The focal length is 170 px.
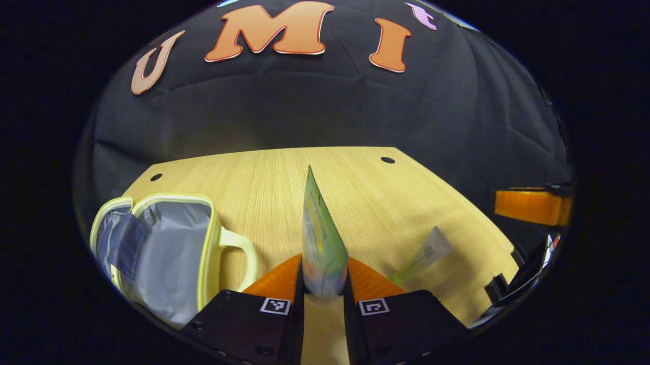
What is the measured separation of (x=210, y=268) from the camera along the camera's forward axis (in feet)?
0.434

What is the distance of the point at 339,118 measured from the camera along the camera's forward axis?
0.564m

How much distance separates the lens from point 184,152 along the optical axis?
470 mm

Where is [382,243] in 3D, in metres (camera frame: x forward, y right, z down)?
(0.261, 0.102, 0.122)

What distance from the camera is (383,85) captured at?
19.79 inches

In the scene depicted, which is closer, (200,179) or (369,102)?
(200,179)

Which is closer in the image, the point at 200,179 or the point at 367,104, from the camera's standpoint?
the point at 200,179

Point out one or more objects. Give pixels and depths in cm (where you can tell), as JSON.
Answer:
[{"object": "yellow handle", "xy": [241, 249]}, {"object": "table", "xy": [282, 177], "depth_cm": 42.6}, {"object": "suitcase", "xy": [163, 249]}]

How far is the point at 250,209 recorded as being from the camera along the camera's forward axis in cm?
30.8

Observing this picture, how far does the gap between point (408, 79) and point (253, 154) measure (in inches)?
28.16

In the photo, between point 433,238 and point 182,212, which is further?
point 182,212

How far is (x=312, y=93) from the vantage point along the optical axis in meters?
0.475

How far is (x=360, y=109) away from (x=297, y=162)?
0.326 m

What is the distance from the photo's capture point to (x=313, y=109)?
0.521 metres

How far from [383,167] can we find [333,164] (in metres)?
0.169

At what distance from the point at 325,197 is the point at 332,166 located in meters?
0.165

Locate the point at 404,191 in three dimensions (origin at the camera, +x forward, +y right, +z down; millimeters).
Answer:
(415, 217, 28)

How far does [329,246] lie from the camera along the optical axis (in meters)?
0.096
